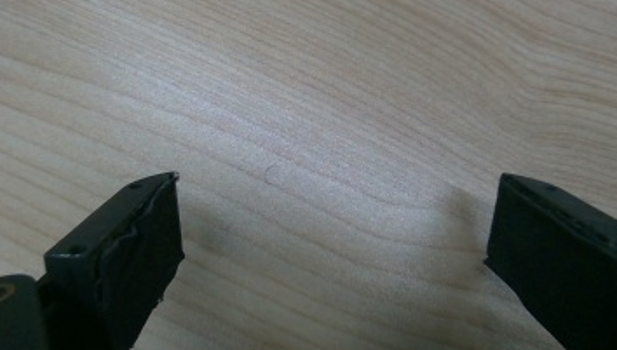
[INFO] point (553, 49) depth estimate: 0.12 metres
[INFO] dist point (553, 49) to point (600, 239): 0.08 metres
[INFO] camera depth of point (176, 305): 0.10 metres
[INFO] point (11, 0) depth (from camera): 0.12 metres
